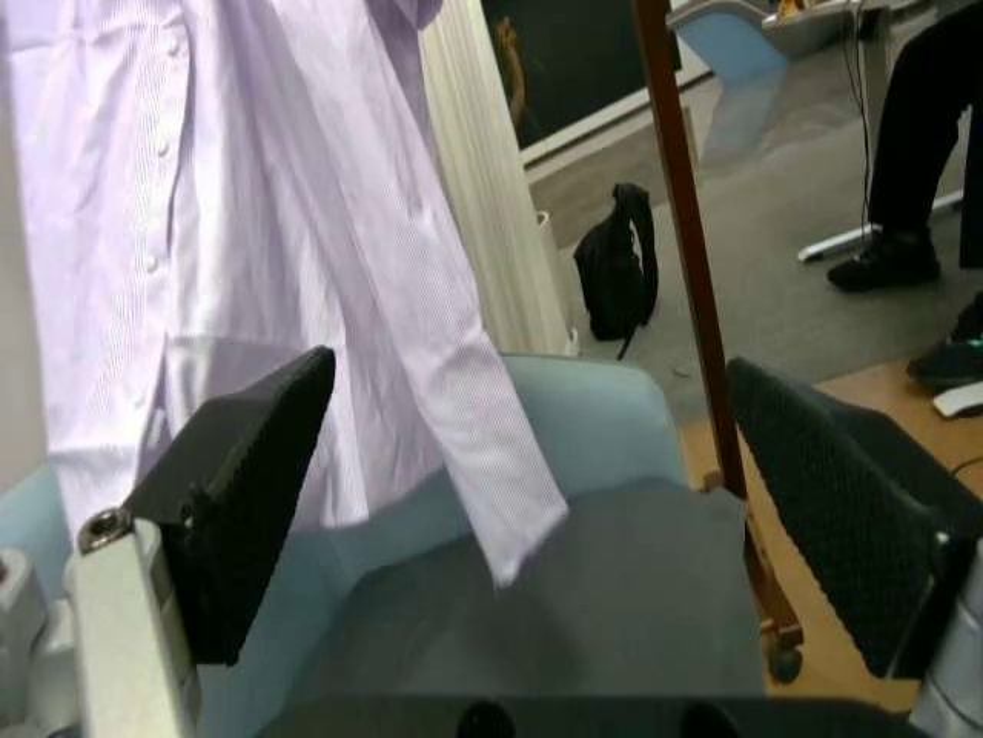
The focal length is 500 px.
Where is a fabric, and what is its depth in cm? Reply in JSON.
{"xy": [937, 77], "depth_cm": 122.2}
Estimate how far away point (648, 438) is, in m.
0.659
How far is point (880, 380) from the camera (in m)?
1.175
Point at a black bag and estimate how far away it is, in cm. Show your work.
Position in the image: (619, 288)
Endpoints: (579, 275), (656, 268)
Span in pixels = √((656 − 579)² + (275 − 268)²) = 77 px
Actual span ≈ 29.3 cm
Distance = focal length × actual span ÷ span in pixels = 500 × 29.3 ÷ 77 = 190.3 cm
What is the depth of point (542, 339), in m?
1.306
